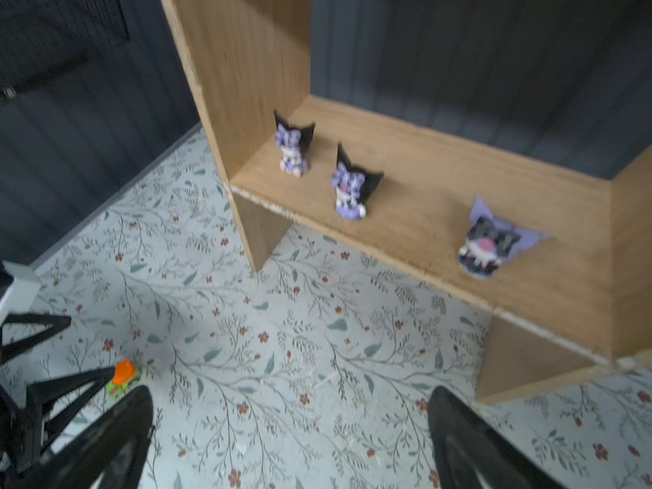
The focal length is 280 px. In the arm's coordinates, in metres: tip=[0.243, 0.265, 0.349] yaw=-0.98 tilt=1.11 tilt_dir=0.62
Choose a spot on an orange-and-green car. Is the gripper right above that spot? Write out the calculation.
Orange-and-green car: at (124, 376)
Spot straight below the gripper: (306, 447)
Error right in the image ≈ -0.256 m
Error up in the image ≈ 0.080 m
Image right, in the arm's axes = (cos(yaw), sin(yaw)) = (cos(-0.98), sin(-0.98)) = (0.557, -0.830)
Image up, in the arm's axes = (-sin(yaw), cos(yaw)) = (0.830, 0.557)
Move = error right × image right + error up × image up = -0.256 × (0.557, -0.830) + 0.080 × (0.830, 0.557) = (-0.076, 0.257) m
New position = tip + move = (0.243, 0.265) + (-0.076, 0.257) = (0.167, 0.522) m
Distance to move = √((-0.076)² + 0.257²) = 0.268 m
Lined up (within 0.02 m)? 0.268 ≥ 0.02, so no
